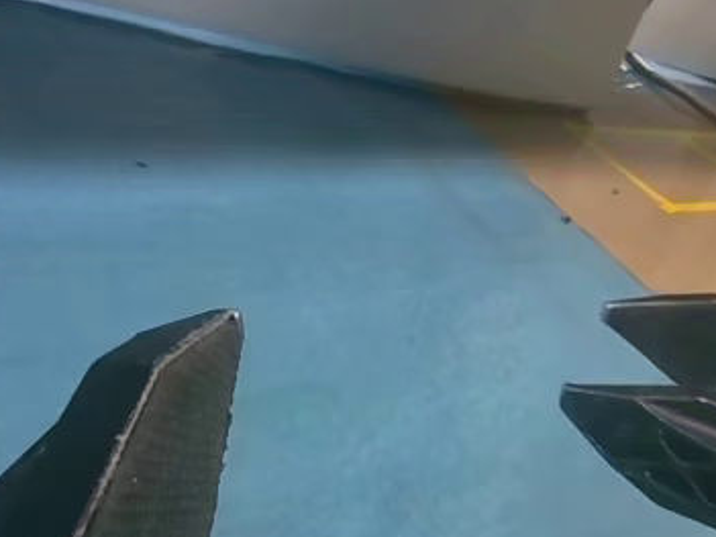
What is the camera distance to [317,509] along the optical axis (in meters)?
0.25

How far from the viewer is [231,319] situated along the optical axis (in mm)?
107

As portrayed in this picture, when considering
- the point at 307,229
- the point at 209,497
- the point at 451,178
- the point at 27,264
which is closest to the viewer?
the point at 209,497

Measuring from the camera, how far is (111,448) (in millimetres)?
71

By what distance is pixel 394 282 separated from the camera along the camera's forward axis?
37.6cm

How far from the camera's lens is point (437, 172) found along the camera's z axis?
0.50 meters

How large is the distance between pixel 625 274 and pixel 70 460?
43.0cm

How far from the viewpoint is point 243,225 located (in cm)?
37.5

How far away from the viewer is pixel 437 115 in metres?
0.58

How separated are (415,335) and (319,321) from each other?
4.3 centimetres

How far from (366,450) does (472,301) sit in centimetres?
12.7

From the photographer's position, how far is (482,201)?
484mm

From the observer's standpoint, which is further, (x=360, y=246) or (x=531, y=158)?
(x=531, y=158)

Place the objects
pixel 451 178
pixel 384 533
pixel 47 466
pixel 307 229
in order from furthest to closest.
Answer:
pixel 451 178, pixel 307 229, pixel 384 533, pixel 47 466

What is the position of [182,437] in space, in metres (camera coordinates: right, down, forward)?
(-0.019, 0.018, 0.087)

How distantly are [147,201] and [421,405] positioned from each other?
15.8 cm

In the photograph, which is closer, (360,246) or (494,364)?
(494,364)

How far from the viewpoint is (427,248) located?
1.360 feet

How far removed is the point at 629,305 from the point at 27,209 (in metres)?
0.24

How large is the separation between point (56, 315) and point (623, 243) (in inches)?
13.58

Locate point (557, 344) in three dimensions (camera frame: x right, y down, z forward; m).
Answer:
(0.095, 0.036, 0.375)

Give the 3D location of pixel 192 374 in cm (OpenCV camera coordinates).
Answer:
(-1.8, 1.2, 9.1)

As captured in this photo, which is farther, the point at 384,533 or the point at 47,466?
the point at 384,533
